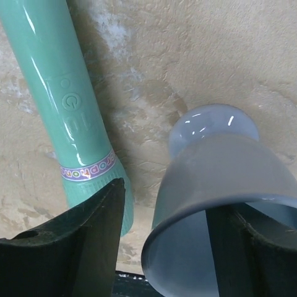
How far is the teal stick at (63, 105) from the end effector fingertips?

7.4 centimetres away.

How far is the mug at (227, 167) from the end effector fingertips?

4.2 centimetres away.

